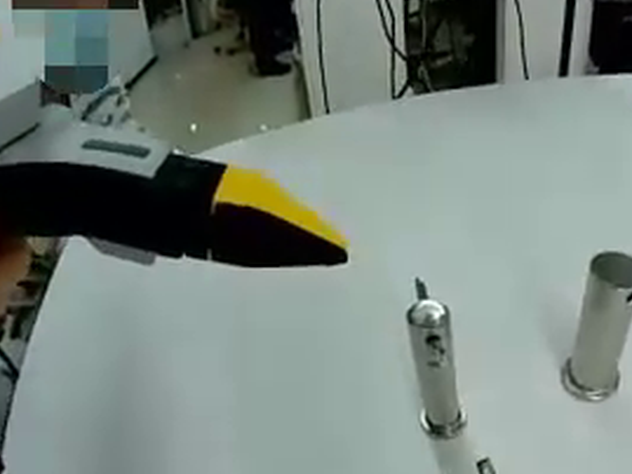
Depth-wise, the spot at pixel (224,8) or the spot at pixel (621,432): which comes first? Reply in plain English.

The spot at pixel (621,432) is closer.

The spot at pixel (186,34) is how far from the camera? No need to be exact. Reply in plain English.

Its depth is about 4.8 meters.

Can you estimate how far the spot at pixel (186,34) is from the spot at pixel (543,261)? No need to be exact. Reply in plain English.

Looks like 5.3 meters.

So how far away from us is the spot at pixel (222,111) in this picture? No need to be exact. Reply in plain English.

Approximately 2.9 meters.

